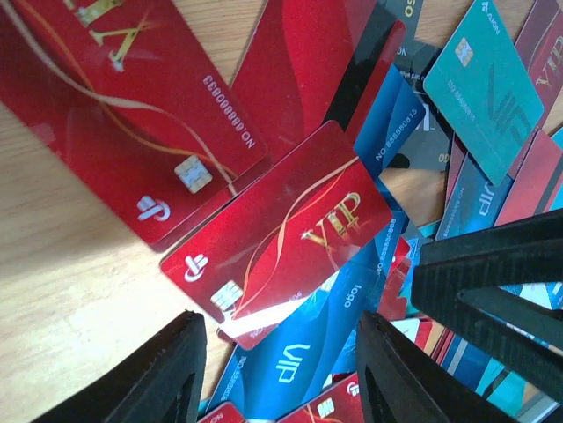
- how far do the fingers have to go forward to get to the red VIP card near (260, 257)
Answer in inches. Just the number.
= 1.6
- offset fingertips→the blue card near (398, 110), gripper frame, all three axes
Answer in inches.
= right: 1.9; up: 1.8; forward: 3.0
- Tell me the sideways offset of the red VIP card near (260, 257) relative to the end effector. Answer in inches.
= left: 0.3
